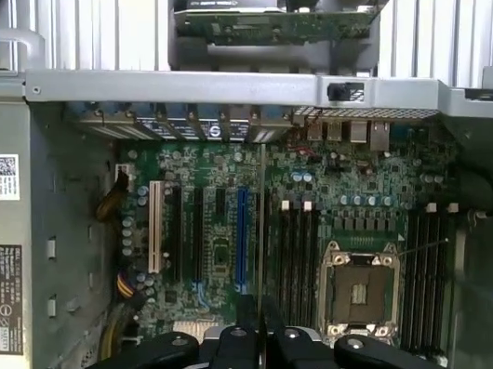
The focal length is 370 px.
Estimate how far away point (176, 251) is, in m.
0.347
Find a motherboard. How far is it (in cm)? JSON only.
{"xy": [299, 220], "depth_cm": 34.9}
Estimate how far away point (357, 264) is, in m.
0.352
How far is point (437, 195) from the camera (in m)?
0.348
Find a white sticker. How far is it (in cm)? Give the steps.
Location: (6, 163)
Edge pixels: (6, 154), (8, 199)
Span in the image = √((8 - 6)² + (199 - 154)²) = 45 px
Physical span ≈ 2.6 cm
Distance from the camera = focal length × physical span / span in the image = 370 × 2.6 / 45 = 21.4 cm
